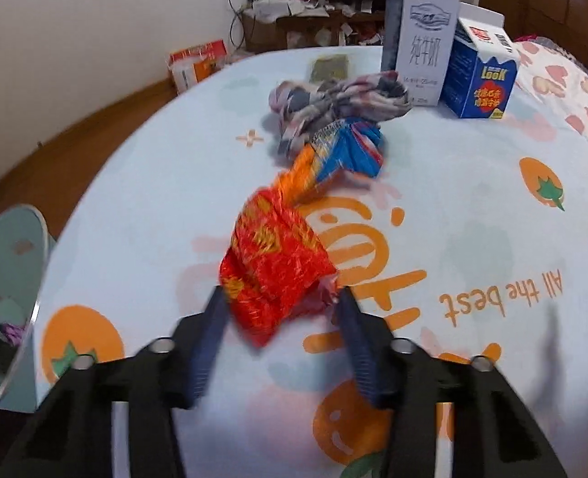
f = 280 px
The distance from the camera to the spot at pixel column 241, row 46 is 159.5 centimeters.
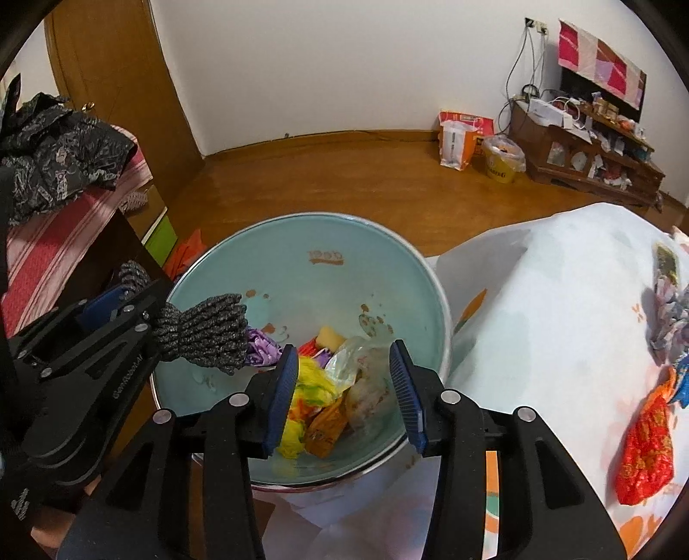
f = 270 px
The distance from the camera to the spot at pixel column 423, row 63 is 117.7 centimeters.
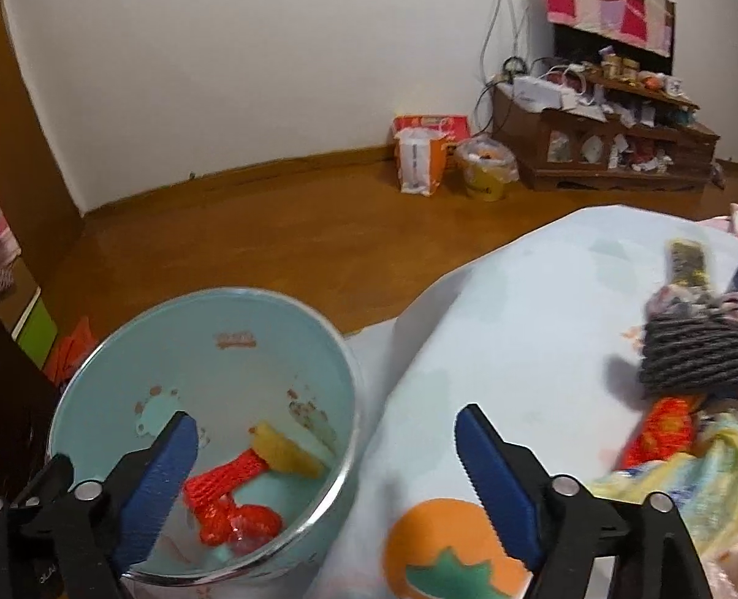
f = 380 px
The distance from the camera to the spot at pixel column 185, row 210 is 172.9 centimeters.
